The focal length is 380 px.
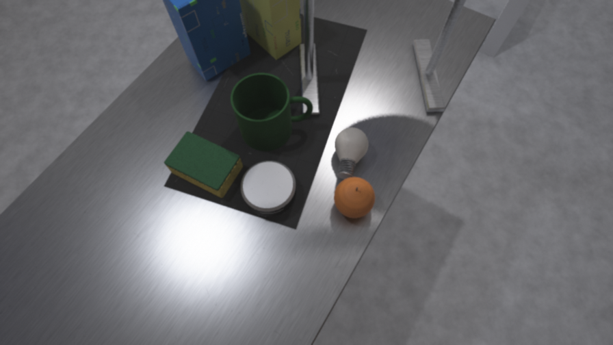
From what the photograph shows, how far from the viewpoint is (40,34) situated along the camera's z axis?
1836 mm

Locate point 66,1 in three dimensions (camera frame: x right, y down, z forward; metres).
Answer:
(-1.226, -0.873, 1.927)

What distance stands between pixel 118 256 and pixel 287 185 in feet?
0.911

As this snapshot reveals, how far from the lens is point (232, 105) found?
1.863ft

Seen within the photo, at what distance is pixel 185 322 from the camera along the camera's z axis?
532mm

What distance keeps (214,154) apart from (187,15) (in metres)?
0.214

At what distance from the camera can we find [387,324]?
1.278 metres

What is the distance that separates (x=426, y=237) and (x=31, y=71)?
189.2 centimetres

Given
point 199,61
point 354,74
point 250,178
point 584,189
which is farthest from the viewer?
point 584,189

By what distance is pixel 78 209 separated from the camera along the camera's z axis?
23.76 inches

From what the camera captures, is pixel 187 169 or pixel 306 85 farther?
pixel 306 85

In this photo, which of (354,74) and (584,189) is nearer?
(354,74)

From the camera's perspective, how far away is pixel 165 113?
0.677 m

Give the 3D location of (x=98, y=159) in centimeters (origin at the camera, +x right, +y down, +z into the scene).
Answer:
(-35.4, -2.2, 64.0)

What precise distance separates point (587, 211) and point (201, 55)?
1.518m

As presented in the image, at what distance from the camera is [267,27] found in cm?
66.4

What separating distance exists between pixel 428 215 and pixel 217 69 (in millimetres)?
1031

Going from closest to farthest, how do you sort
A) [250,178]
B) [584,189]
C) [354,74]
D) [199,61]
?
[250,178] < [199,61] < [354,74] < [584,189]

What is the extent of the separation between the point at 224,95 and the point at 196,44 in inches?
3.98

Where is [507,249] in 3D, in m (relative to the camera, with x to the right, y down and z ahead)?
(0.735, 0.282, 1.379)

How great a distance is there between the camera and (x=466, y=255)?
137.1 centimetres

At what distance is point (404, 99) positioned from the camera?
684 millimetres

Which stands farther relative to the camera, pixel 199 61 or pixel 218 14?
pixel 199 61
